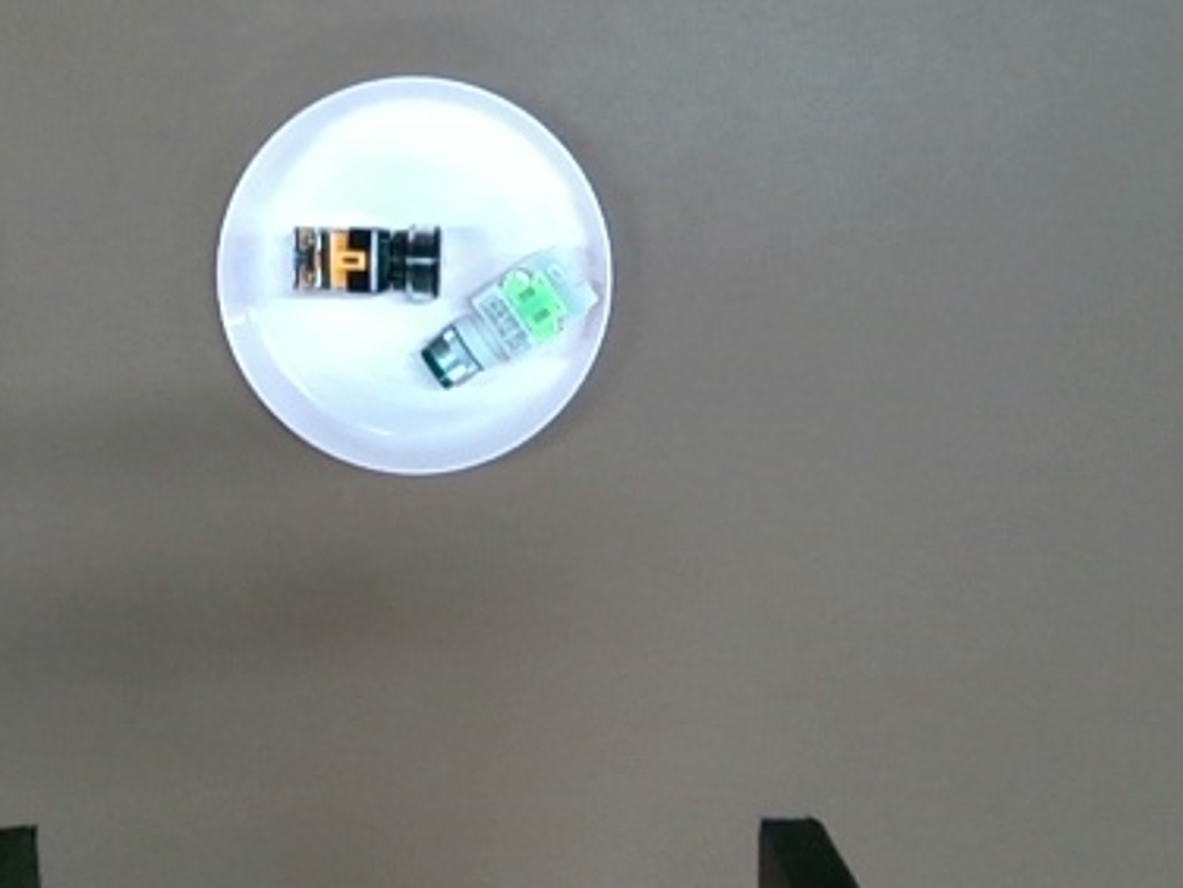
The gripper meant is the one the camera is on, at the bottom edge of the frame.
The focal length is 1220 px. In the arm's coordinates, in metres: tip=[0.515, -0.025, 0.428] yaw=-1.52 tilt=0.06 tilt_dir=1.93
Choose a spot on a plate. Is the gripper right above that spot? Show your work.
Plate: pixel (391, 152)
Spot straight below the gripper: (496, 408)
Gap right in the picture: about -0.049 m
Gap up in the picture: about 0.122 m
Picture right, in the arm's axes = (cos(yaw), sin(yaw)) = (cos(-1.52), sin(-1.52)) = (0.051, -0.999)
Picture up, in the arm's axes = (-sin(yaw), cos(yaw)) = (0.999, 0.051)
Move = gap right * picture right + gap up * picture up = -0.049 * (0.051, -0.999) + 0.122 * (0.999, 0.051) = (0.119, 0.055) m
New position = tip + move = (0.515, -0.025) + (0.119, 0.055) = (0.634, 0.030) m
Distance to move = sqrt(0.119^2 + 0.055^2) = 0.131 m
Lined up (within 0.02 m)? 0.131 >= 0.02, so no
